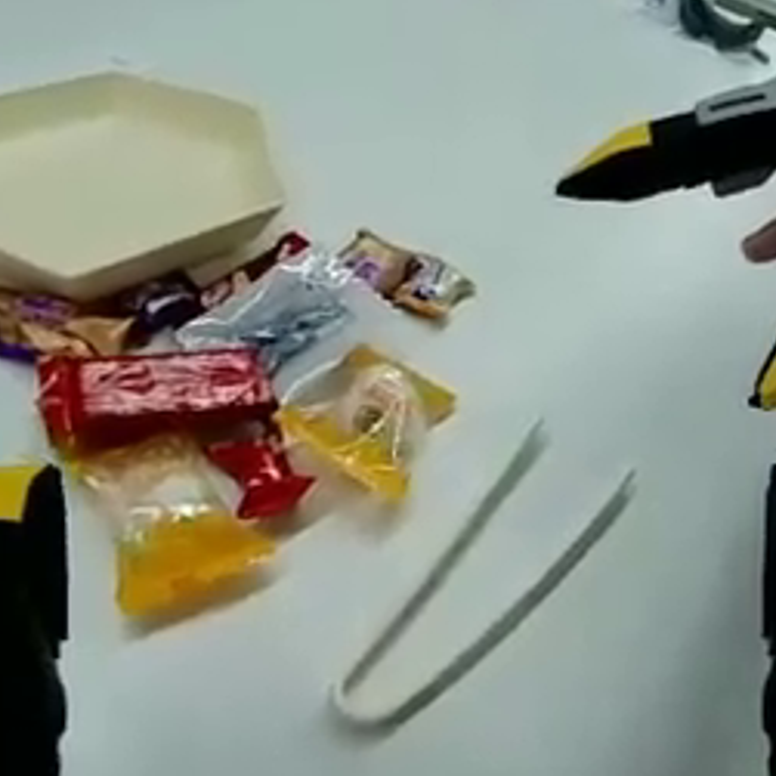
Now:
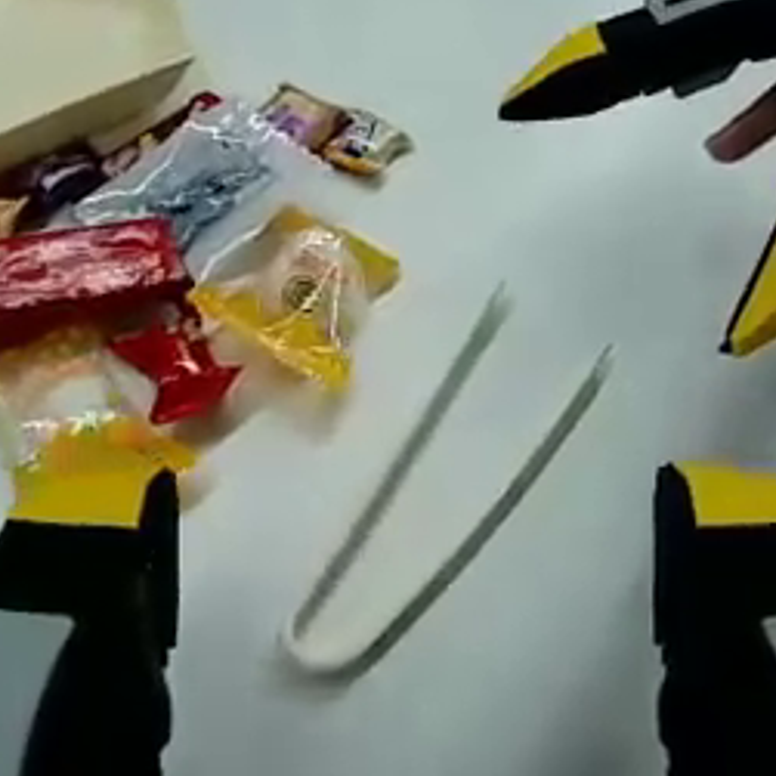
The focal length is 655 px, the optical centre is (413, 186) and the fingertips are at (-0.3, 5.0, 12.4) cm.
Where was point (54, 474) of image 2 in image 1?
[155, 552]
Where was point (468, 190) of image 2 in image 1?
[522, 329]
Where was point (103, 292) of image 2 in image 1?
[202, 407]
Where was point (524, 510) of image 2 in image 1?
[551, 605]
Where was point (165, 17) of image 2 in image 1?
[257, 159]
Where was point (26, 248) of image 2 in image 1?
[135, 366]
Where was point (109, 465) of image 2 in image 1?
[203, 549]
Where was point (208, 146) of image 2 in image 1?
[294, 287]
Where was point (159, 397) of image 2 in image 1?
[245, 497]
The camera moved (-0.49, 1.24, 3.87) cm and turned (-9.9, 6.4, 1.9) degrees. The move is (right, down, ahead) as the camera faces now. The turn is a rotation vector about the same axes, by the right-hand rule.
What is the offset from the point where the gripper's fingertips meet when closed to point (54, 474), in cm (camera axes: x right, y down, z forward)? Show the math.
In image 1: (155, 552)
Lens distortion: too large to triangulate
Depth by eye ≈ 12.9 cm
Right of the camera ≈ -8.6 cm
Down from the camera ≈ 6.9 cm
Offset = (right, down, depth) − fingertips = (-8.6, 6.9, 12.9) − (-0.3, 5.0, 12.4) = (-8.3, 1.9, 0.5) cm
Between the fingers? no
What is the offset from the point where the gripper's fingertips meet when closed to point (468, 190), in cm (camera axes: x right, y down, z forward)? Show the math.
In image 1: (522, 329)
Lens distortion: too large to triangulate
Depth by eye ≈ 28.9 cm
Right of the camera = (x − centre x) × depth ÷ focal length = (468 − 413) × 28.9 ÷ 655 = 2.4 cm
Down from the camera = (y − centre y) × depth ÷ focal length = (190 − 186) × 28.9 ÷ 655 = 0.2 cm
Offset = (right, down, depth) − fingertips = (2.4, 0.2, 28.9) − (-0.3, 5.0, 12.4) = (2.7, -4.8, 16.5) cm
Between the fingers? no
